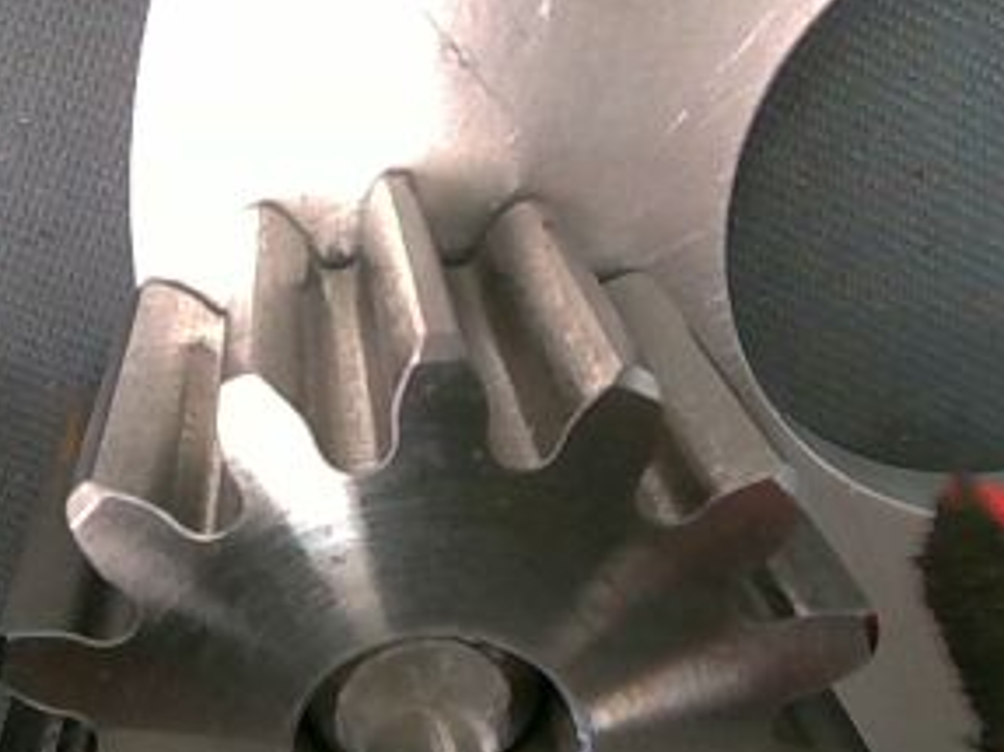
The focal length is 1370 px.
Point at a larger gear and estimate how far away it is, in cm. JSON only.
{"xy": [456, 648], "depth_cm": 8.0}
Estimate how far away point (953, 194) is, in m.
0.108
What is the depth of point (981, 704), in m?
0.096
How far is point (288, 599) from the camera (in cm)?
7.3
